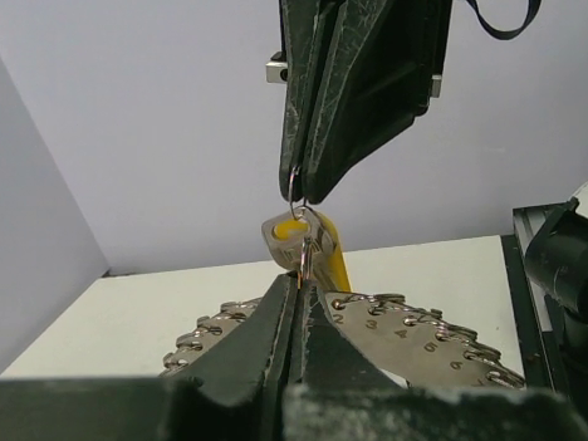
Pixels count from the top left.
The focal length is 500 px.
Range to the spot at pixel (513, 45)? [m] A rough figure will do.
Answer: 0.61
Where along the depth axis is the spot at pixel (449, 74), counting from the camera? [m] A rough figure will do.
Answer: 0.65
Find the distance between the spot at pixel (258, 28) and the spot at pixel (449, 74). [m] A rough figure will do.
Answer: 0.27
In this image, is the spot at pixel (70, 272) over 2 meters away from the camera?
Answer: no
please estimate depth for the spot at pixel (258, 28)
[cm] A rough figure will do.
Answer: 69
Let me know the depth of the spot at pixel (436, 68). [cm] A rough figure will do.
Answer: 20
